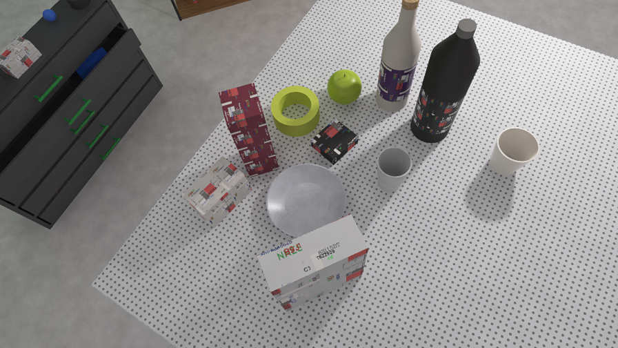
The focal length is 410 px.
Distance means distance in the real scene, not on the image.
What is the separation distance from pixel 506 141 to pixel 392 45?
0.324m

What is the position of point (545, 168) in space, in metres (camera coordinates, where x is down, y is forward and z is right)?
(-0.013, 0.894, 0.514)

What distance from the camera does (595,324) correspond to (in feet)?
2.476

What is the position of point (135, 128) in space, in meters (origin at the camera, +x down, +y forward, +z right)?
(-0.218, 1.994, -0.839)

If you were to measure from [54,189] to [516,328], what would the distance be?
1.740m

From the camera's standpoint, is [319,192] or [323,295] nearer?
[323,295]

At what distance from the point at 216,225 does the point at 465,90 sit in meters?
0.570

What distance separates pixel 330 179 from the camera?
89.6cm

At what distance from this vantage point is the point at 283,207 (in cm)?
88.7

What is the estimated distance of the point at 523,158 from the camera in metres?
0.870

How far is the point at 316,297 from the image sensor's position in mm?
795

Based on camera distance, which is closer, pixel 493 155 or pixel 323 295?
pixel 323 295

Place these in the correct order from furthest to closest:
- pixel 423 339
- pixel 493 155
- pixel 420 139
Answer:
1. pixel 420 139
2. pixel 493 155
3. pixel 423 339

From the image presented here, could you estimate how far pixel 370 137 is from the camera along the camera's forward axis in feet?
3.134

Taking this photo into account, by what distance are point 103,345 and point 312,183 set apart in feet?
3.963

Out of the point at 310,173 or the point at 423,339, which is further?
the point at 310,173

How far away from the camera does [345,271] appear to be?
2.296 ft

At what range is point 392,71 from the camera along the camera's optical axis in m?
0.856

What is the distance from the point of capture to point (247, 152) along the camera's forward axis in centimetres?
83.1

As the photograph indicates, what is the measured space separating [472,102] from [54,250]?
5.680 feet

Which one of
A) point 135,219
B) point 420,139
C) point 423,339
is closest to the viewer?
point 423,339

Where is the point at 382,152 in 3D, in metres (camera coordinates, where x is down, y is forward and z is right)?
(-0.044, 0.827, 0.147)

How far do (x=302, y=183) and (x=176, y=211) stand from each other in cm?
28.4
